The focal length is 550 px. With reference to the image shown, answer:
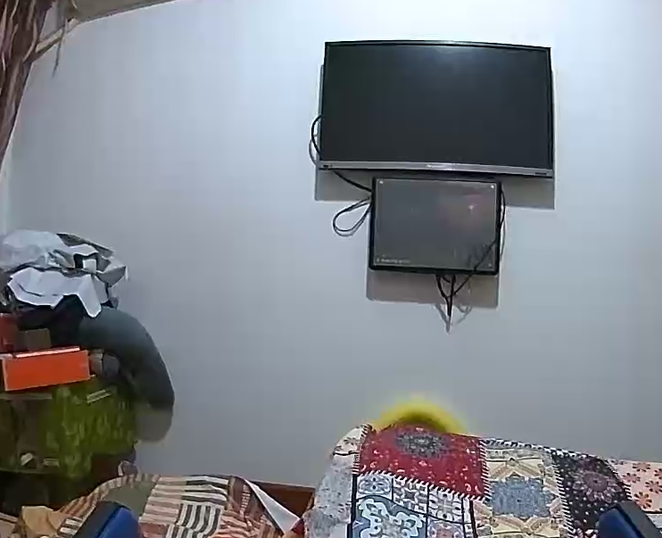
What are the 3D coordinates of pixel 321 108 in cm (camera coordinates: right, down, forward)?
(-3.5, -52.0, 172.1)

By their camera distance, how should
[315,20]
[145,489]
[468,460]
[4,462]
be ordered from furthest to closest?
[315,20] > [4,462] > [145,489] > [468,460]

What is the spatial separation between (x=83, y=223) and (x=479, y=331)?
58.80 inches

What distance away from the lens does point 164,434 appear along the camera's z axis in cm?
189.5

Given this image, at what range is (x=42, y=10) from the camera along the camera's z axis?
196.8cm

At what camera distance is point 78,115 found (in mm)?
1978

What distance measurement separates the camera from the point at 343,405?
1774 millimetres

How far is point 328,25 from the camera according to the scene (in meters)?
1.784

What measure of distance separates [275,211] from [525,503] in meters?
1.243

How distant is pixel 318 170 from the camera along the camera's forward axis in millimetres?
1785

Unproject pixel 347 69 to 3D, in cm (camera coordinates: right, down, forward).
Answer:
(4.5, -65.2, 170.2)

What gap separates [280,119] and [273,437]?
1.086 m

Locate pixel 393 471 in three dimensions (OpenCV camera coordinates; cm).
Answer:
(10.7, 35.2, 90.7)

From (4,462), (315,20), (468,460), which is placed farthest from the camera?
(315,20)

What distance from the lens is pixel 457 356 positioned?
170.0 cm

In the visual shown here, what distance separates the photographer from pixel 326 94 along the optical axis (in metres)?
1.717

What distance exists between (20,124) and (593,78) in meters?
2.227

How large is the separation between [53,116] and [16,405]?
1183 mm

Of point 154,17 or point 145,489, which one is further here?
point 154,17

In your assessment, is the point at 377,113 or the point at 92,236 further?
the point at 92,236

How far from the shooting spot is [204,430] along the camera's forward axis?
1865mm

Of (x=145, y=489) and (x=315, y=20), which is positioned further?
(x=315, y=20)

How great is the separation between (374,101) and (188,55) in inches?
29.17
